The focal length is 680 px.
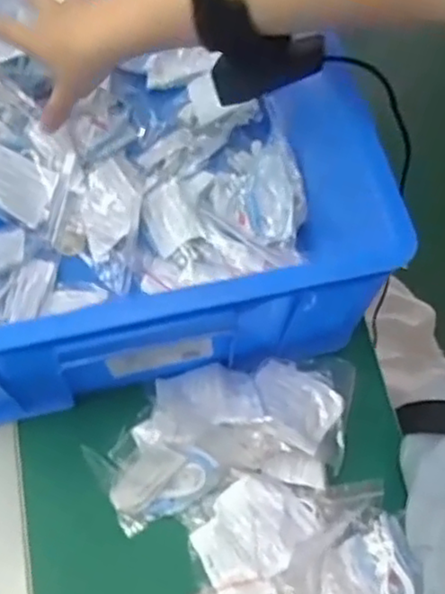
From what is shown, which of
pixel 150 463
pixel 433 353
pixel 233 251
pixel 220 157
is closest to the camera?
pixel 150 463

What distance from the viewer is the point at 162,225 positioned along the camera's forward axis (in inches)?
22.67

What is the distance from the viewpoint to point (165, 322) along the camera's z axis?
1.344 ft

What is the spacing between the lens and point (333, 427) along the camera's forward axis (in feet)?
1.67

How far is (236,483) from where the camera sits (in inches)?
19.36

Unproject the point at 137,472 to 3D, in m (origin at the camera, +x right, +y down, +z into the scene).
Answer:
(-0.060, 0.124, 0.470)

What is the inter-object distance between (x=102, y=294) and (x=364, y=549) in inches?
11.25

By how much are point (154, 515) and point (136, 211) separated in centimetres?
25.5

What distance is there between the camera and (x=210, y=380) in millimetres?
515

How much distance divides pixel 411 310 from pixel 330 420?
2.224ft

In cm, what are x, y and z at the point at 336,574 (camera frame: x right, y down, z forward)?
(8.0, 19.5, 47.3)

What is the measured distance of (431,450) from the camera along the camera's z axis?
45.7 cm

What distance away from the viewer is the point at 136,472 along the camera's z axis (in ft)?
1.54

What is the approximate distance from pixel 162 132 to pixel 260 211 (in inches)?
5.10

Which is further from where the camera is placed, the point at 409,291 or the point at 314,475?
the point at 409,291

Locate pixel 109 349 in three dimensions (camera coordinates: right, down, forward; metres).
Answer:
(-0.071, 0.033, 0.418)

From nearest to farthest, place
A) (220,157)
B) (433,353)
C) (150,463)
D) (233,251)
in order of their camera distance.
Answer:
(150,463) < (233,251) < (220,157) < (433,353)

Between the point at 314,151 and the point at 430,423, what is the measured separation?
231 millimetres

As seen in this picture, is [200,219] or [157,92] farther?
[157,92]

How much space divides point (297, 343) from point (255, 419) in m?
0.09

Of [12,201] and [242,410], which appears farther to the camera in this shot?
[12,201]

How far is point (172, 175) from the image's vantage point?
2.003ft

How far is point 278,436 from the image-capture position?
0.49 meters
